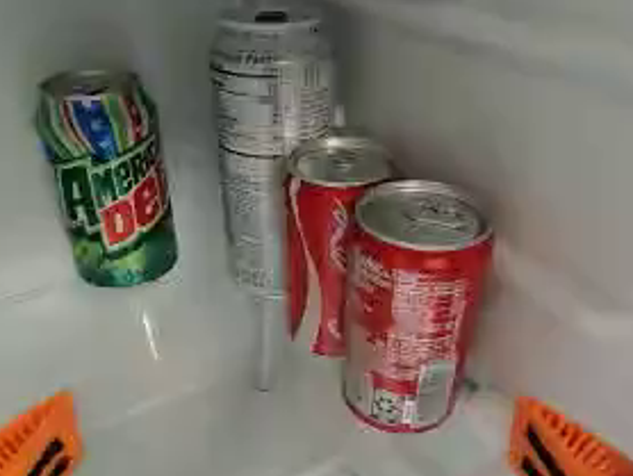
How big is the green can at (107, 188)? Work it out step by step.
Real span ≈ 12.5 cm
Endpoints: (88, 70), (123, 286)
Span in the image = √((123 − 88)² + (286 − 70)²) = 219 px
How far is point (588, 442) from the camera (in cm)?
14.6
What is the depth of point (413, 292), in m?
0.20
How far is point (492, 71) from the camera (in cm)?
20.6
